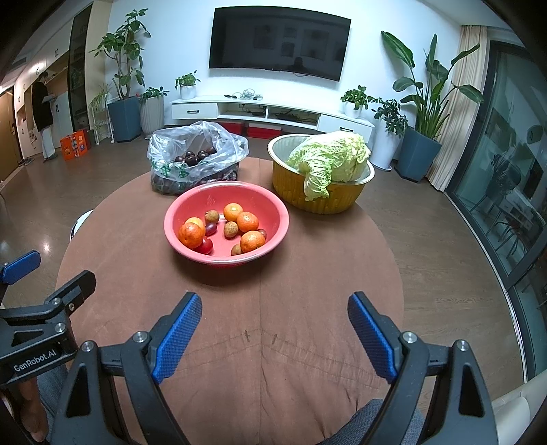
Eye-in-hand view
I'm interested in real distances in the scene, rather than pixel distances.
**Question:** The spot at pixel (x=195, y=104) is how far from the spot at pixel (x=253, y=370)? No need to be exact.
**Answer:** 2200 millimeters

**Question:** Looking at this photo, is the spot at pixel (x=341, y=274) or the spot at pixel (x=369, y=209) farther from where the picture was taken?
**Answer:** The spot at pixel (x=369, y=209)

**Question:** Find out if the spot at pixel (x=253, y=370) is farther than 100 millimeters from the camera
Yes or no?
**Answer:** Yes

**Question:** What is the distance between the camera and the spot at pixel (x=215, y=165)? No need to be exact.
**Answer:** 408 millimeters

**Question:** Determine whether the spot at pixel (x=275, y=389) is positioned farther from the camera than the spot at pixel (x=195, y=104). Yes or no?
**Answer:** No

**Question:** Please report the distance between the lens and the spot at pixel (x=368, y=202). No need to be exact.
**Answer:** 1429 millimeters

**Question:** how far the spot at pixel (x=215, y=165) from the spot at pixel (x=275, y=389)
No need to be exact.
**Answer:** 407 millimeters

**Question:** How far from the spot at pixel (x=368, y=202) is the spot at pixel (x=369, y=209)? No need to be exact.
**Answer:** 98 millimeters

